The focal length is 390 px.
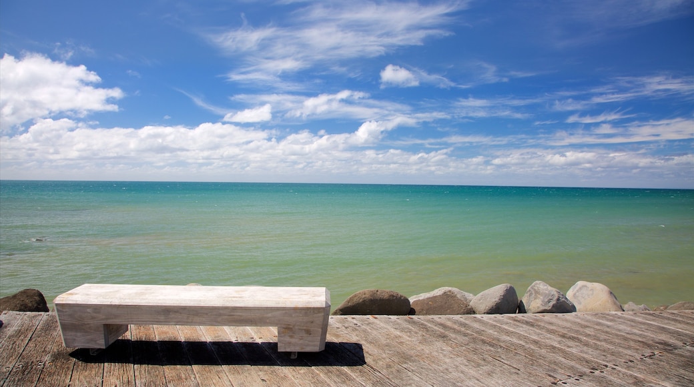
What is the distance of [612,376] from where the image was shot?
3.47 m

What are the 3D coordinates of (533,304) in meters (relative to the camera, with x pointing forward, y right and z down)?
(6.43, 3.07, 1.83)

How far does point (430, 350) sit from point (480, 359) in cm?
48

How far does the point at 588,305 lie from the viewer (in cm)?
711

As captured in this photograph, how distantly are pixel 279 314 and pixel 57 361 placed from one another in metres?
1.98

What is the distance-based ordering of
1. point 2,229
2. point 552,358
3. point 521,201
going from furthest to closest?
1. point 521,201
2. point 2,229
3. point 552,358

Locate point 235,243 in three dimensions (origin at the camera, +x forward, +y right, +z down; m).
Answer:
(16.16, -4.62, 2.08)

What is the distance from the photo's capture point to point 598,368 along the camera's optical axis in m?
3.62

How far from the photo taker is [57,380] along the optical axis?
308cm

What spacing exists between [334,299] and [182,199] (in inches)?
1930

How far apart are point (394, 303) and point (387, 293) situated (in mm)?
180

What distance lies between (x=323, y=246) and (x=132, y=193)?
233 feet

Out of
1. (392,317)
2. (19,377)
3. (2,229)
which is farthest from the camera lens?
(2,229)

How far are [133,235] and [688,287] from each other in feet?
68.1

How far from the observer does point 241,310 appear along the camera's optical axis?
3363mm

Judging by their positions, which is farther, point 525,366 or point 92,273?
point 92,273

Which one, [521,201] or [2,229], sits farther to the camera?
[521,201]

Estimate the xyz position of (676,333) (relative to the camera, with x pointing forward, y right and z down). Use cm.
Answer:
(468, 394, 167)

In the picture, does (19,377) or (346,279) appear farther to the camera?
(346,279)

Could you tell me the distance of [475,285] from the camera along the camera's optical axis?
35.1 feet

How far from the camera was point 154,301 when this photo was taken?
3.34 metres

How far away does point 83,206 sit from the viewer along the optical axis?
36.2 metres

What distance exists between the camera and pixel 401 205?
146ft
